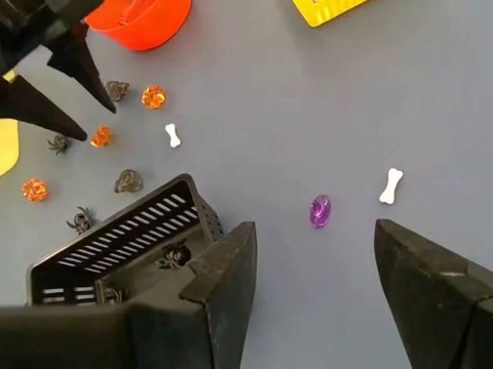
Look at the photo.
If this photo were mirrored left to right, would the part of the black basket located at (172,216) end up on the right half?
yes
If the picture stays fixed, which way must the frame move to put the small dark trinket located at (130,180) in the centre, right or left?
left
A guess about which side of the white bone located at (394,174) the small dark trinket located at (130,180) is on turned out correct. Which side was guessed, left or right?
left
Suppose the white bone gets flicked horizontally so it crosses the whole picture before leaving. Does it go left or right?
left
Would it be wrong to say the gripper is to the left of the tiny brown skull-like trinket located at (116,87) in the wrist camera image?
yes
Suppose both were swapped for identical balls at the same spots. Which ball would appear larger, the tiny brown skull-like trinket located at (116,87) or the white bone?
the white bone
